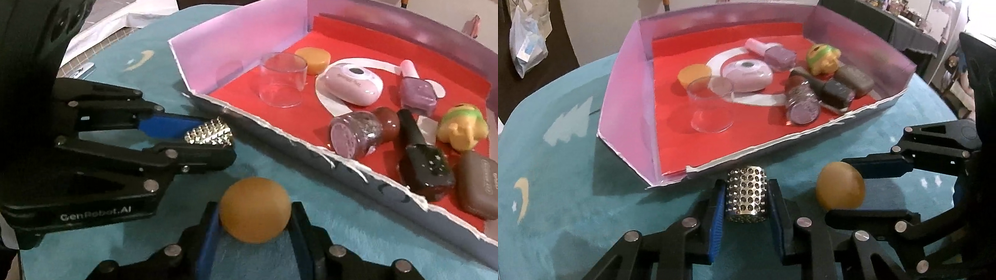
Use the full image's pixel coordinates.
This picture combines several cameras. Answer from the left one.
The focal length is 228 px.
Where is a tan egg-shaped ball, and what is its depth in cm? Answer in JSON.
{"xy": [255, 209], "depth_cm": 10.2}
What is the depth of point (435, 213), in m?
0.078
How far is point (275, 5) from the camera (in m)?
0.225
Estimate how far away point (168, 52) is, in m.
0.315
